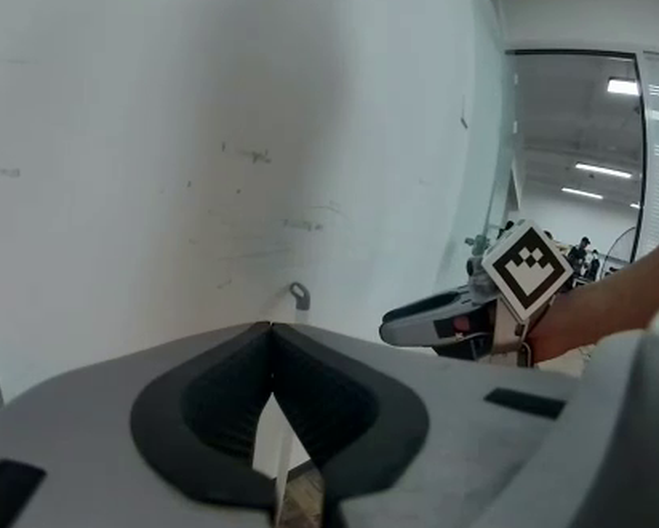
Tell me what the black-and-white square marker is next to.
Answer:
The marker is next to a person's wrist, on the grey and black hand-held device.
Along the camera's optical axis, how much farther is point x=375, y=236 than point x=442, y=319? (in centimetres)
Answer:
28.1 cm
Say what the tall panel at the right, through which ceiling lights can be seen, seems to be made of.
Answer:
Clear glass
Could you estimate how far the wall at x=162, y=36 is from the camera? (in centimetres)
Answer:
13.1 cm
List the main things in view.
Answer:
A scuffed white wall, a small grey hook-like object, gripper jaws, a hand-held device with a black-and-white marker, a person's arm, and a glass panel with a lit room beyond it.
